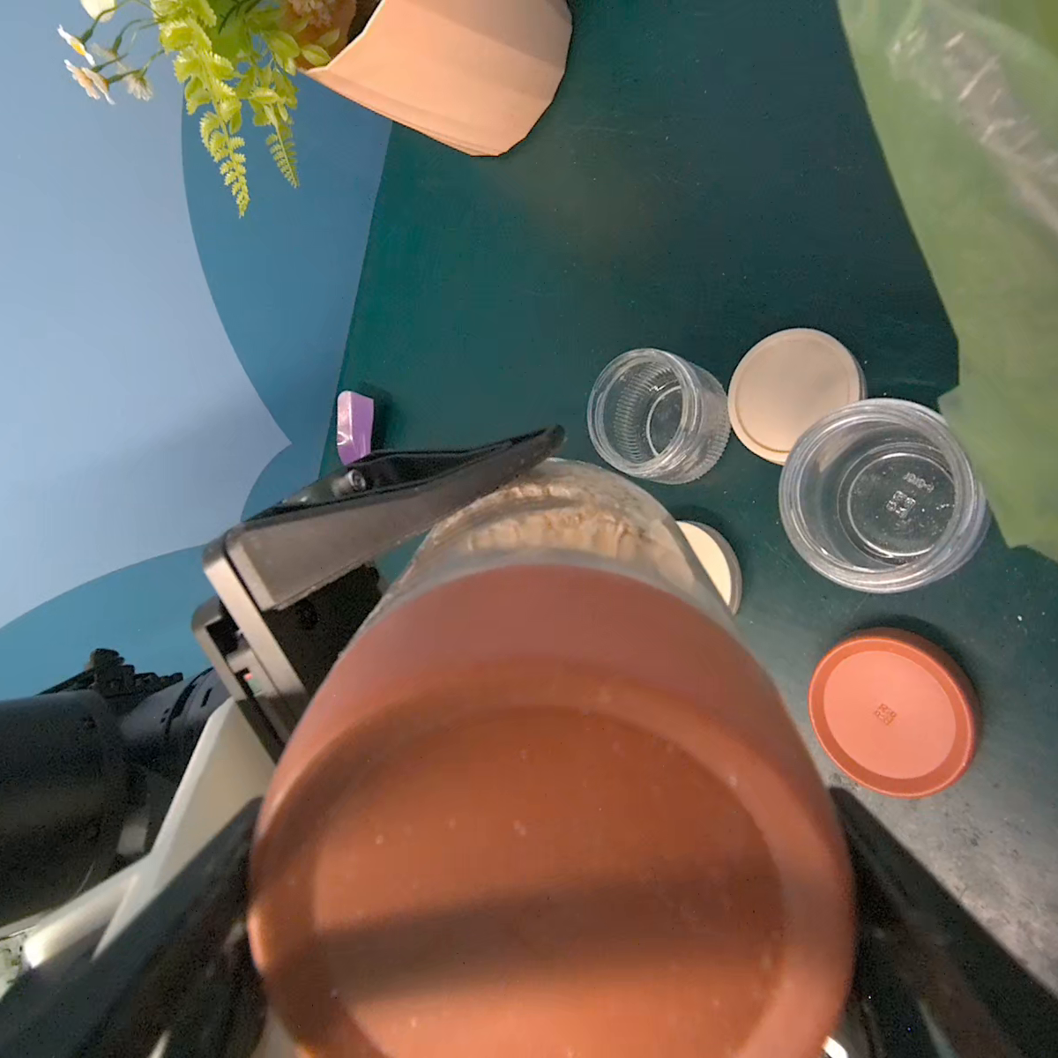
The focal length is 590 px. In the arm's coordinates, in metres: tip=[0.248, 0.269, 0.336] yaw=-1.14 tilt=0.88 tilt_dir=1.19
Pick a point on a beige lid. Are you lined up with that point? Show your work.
Beige lid: pixel (800, 380)
Where the gripper would land if lowered vertically: (530, 833)
Error right in the picture: about -0.036 m (measured in the arm's xy plane; from this camera angle, the point appears right of the landing spot)
Error up in the picture: about 0.154 m
Picture right, in the arm's axes = (cos(yaw), sin(yaw)) = (cos(-1.14), sin(-1.14)) = (0.418, -0.909)
Picture up, in the arm's axes = (-sin(yaw), cos(yaw)) = (0.909, 0.418)
Move = error right * picture right + error up * picture up = -0.036 * (0.418, -0.909) + 0.154 * (0.909, 0.418) = (0.125, 0.097) m
New position = tip + move = (0.248, 0.269) + (0.125, 0.097) = (0.373, 0.366) m
Distance to move = sqrt(0.125^2 + 0.097^2) = 0.158 m
Lined up (within 0.02 m)? 0.158 >= 0.02, so no
